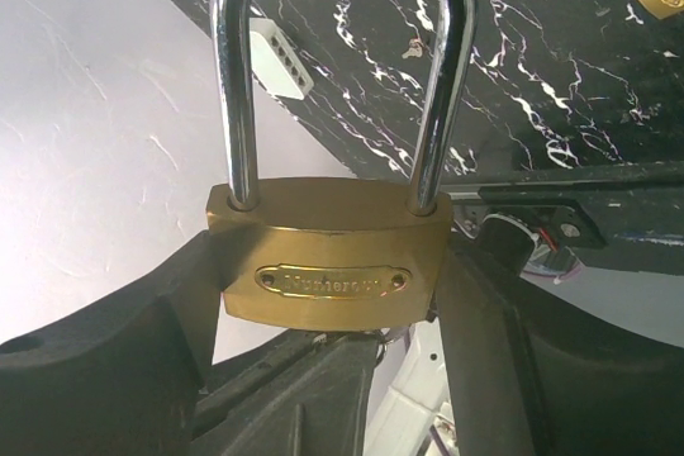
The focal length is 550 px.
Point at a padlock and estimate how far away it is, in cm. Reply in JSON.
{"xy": [329, 246], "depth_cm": 12.6}
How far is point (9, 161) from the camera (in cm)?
66.1
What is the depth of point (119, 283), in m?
0.72
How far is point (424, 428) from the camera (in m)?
0.52
